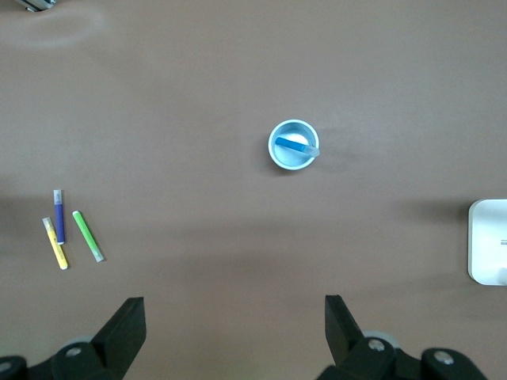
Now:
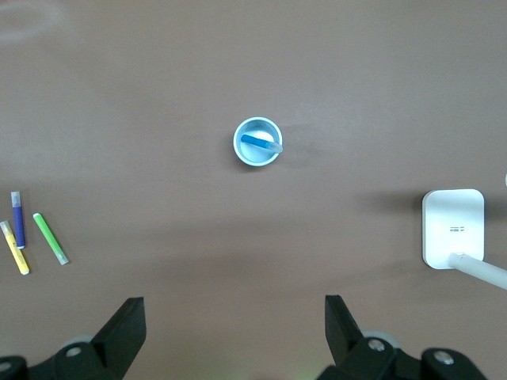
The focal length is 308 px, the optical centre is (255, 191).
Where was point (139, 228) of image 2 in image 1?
[172, 229]
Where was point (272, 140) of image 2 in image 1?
[307, 143]
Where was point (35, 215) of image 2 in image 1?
[74, 213]
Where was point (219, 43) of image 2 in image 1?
[255, 44]
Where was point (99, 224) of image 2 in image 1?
[133, 223]
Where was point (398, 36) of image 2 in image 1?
[445, 34]
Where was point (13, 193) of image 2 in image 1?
[55, 191]
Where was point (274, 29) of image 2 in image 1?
[312, 30]
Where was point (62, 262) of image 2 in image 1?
[98, 259]
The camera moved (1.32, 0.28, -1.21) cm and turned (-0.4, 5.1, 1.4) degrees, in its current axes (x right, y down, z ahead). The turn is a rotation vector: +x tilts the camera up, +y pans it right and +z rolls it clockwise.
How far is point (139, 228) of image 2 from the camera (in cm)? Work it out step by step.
Same point in image 1: (172, 229)
Lens distortion: small
With the camera's turn undone = (172, 229) rotated by (0.4, -5.1, -1.4) degrees = (143, 230)
Parallax in x = 143 − 139 = 4 px, too small to triangulate
Depth by eye ≈ 69.3 cm
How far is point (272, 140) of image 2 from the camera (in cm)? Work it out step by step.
Same point in image 1: (307, 143)
Lens distortion: small
With the camera's turn undone = (307, 143) rotated by (0.4, -5.1, -1.4) degrees = (278, 140)
Parallax in x = 278 − 272 = 6 px, too small to triangulate
Depth by eye ≈ 63.5 cm
